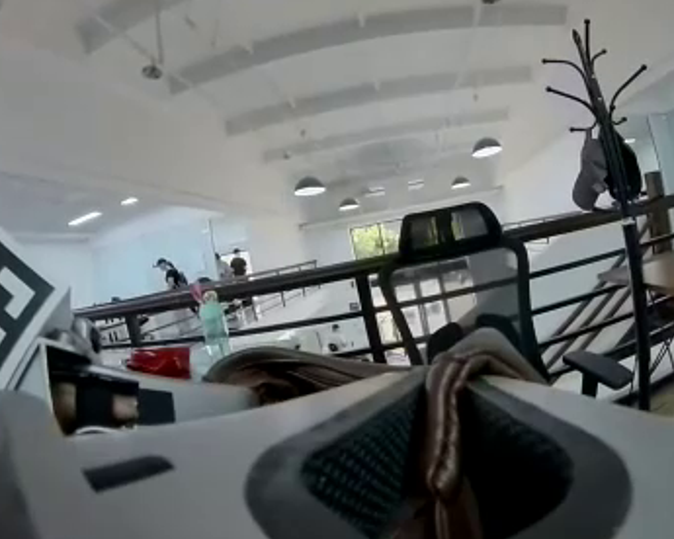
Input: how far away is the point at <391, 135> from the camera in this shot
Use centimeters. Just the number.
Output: 509.4
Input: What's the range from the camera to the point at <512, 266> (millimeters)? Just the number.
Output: 857
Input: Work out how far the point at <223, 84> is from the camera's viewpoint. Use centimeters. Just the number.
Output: 390.4
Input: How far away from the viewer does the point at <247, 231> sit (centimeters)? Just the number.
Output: 682.8
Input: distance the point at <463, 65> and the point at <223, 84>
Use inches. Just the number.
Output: 141.4
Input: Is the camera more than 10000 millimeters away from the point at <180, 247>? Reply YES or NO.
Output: NO
